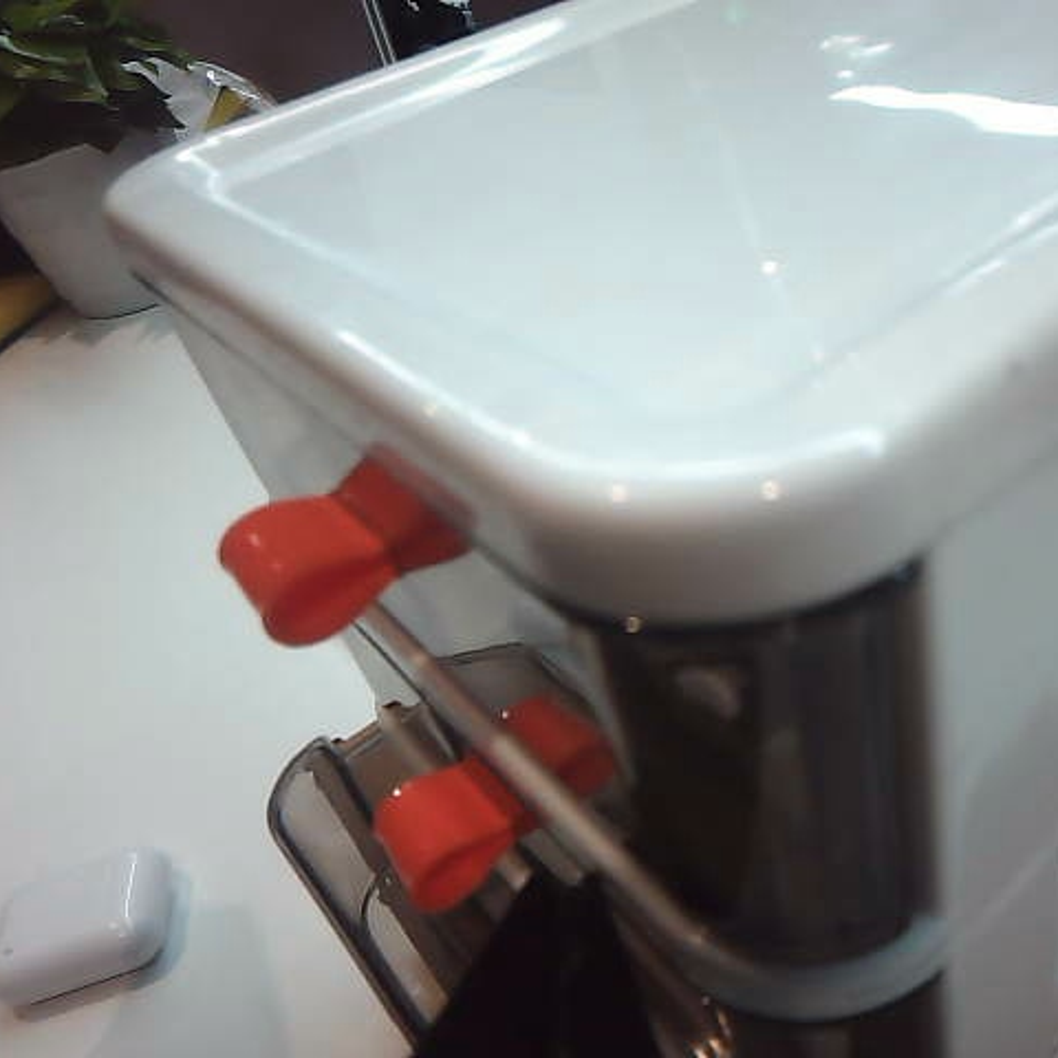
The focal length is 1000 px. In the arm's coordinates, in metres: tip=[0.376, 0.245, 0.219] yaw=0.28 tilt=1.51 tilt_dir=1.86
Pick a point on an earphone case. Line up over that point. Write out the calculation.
Earphone case: at (80, 924)
Spot straight below the gripper: (566, 915)
Gap right in the picture ≈ -0.209 m
Gap up in the picture ≈ 0.131 m
Picture right, in the arm's axes = (cos(yaw), sin(yaw)) = (cos(0.28), sin(0.28)) = (0.961, 0.276)
Picture up, in the arm's axes = (-sin(yaw), cos(yaw)) = (-0.276, 0.961)
Move = gap right × picture right + gap up × picture up = -0.209 × (0.961, 0.276) + 0.131 × (-0.276, 0.961) = (-0.237, 0.068) m
Goal = tip + move = (0.376, 0.245) + (-0.237, 0.068) = (0.139, 0.313) m
Distance to move = √((-0.237)² + 0.068²) = 0.247 m
Lined up before the move (within 0.02 m)? 0.247 ≥ 0.02, so no
